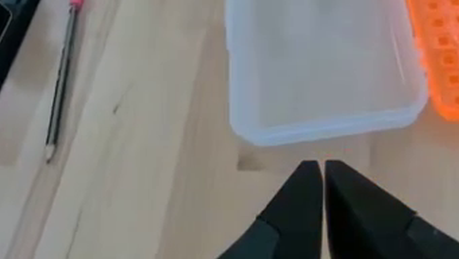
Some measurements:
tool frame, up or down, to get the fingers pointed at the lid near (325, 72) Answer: down
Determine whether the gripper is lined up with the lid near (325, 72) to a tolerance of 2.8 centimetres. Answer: no
